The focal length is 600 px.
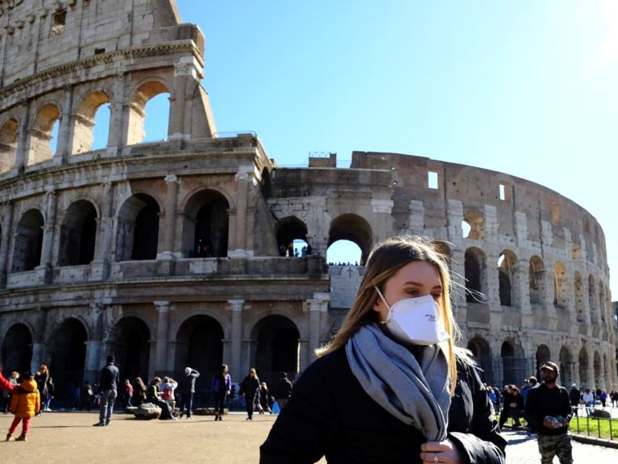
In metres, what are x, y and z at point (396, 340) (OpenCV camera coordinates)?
(0.32, 0.39, 2.16)

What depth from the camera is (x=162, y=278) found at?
69.1 feet

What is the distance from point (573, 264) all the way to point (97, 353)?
947 inches

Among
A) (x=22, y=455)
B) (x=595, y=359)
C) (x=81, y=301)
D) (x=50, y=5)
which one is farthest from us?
(x=595, y=359)

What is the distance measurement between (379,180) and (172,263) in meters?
8.50

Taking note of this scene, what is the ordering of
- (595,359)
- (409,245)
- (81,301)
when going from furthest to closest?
(595,359), (81,301), (409,245)

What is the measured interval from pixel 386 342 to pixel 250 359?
1875 cm

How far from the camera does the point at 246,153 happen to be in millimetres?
21603

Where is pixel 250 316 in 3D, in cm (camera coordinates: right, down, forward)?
(-199, 287, 2056)

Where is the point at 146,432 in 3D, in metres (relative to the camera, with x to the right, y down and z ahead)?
(-3.09, 3.80, 11.62)

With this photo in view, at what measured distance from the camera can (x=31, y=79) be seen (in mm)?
25821

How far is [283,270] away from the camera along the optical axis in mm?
20590

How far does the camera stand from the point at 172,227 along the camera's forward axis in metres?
21.9

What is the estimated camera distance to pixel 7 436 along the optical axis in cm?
986

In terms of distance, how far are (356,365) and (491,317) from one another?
26539mm

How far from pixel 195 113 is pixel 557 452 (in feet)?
63.6

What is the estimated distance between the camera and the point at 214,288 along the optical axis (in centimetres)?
2074

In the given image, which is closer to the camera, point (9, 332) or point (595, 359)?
point (9, 332)

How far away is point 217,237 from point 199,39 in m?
7.79

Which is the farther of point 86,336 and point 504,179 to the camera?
point 504,179

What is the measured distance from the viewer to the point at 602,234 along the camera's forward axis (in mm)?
37983

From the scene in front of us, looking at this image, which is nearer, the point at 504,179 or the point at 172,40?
the point at 172,40

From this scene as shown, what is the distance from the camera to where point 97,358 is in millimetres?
21204
